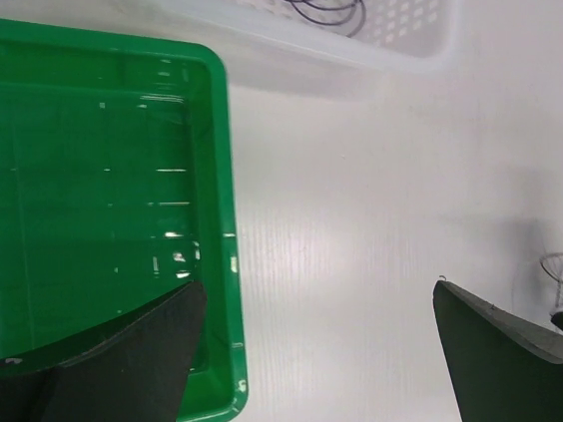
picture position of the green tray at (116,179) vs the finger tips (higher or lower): higher
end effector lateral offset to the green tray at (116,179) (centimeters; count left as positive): 14
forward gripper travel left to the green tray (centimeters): 14
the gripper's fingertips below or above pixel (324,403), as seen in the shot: above
